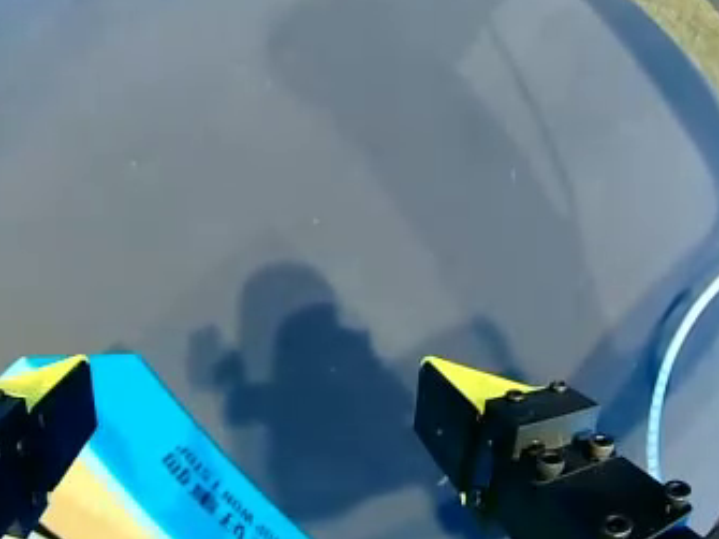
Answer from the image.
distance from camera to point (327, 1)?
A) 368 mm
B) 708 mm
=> A
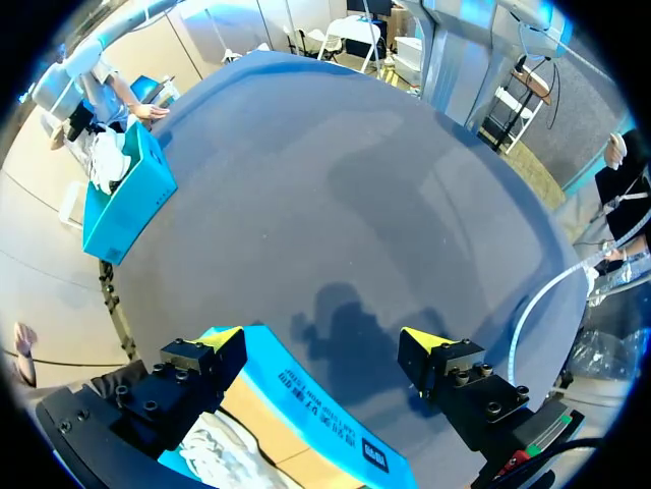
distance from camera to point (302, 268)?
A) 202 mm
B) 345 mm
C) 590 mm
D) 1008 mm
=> B
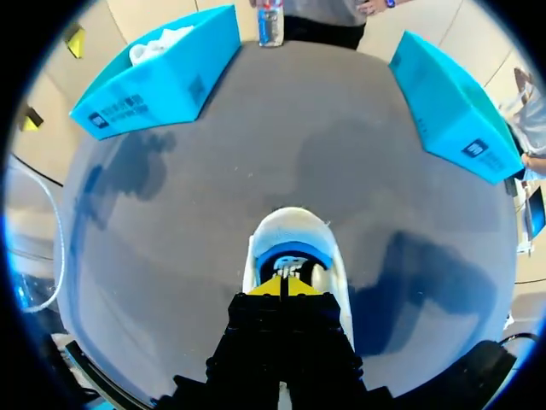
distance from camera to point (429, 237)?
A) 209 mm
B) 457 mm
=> A
